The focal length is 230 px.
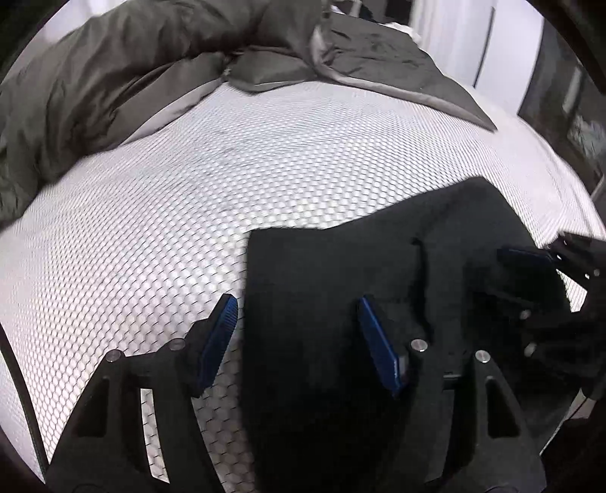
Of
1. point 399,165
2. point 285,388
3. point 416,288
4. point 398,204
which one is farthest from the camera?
point 399,165

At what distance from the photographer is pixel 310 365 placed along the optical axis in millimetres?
121

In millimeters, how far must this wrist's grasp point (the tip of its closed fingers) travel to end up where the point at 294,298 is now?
17

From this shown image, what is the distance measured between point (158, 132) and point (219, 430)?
1.396 feet

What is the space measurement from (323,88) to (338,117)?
0.153 m

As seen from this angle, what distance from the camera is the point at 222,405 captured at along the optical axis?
0.356ft

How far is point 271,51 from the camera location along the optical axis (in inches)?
15.84

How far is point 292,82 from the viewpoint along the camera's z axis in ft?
1.376

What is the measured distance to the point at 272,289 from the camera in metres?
0.151

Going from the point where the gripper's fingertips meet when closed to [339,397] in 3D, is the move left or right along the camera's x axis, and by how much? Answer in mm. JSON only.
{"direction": "right", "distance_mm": 24}

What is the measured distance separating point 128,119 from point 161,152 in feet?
0.464

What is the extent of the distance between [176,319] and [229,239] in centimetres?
7.9

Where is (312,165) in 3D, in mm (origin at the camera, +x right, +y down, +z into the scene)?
(17, -85, 251)

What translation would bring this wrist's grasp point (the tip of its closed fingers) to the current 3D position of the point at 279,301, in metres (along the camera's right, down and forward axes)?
(-0.011, 0.003, 0.016)

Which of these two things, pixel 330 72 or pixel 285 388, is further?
pixel 330 72

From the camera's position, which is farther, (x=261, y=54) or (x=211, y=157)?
(x=261, y=54)

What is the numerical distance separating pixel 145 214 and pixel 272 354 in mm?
195

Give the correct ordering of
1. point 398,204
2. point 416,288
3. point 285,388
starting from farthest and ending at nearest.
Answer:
point 398,204
point 416,288
point 285,388

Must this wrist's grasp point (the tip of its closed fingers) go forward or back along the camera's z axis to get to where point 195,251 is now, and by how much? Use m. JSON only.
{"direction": "forward", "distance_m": 0.054}

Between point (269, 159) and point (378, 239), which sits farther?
point (269, 159)

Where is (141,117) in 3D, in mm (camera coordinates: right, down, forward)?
(-284, -227, 311)

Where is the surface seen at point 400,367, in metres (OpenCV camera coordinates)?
(0.037, 0.044, 0.068)

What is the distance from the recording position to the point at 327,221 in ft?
0.652

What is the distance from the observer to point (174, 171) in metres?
0.253

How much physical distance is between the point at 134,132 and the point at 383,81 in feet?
1.729

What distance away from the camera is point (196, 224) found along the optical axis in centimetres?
20.3

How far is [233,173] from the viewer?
0.245 m
